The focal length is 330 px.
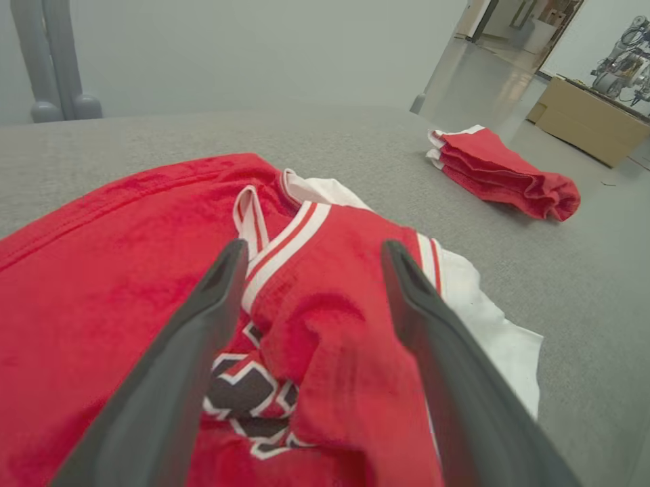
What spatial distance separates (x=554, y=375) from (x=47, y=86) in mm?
731

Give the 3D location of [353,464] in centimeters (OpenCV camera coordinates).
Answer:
(1.0, 8.2, 12.5)

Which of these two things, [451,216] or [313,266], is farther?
[451,216]

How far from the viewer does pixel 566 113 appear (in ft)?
7.09

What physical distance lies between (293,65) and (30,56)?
1.613 ft

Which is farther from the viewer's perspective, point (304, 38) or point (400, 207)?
point (304, 38)

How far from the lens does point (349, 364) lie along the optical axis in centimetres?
13.1

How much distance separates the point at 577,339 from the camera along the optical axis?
286 millimetres

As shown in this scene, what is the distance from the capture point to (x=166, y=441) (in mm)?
56

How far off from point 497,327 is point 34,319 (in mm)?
274

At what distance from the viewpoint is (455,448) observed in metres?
0.06

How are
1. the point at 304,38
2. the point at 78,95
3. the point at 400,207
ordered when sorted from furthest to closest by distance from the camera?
the point at 304,38
the point at 78,95
the point at 400,207

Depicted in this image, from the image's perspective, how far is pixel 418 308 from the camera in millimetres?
82

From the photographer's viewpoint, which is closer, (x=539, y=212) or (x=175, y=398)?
(x=175, y=398)

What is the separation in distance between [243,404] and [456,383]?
0.320 ft

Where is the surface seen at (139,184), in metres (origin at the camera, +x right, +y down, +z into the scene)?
(-0.127, -0.040, 0.216)

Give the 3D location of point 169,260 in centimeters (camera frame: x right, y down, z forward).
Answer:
(-9.1, 1.0, 18.8)

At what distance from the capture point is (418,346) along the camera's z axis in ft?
0.27

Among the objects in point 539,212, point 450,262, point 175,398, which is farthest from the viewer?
point 539,212

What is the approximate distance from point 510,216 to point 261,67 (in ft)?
1.89

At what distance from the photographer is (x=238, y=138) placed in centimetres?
32.7

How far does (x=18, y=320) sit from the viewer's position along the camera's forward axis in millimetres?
142

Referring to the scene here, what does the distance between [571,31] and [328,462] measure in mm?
5106
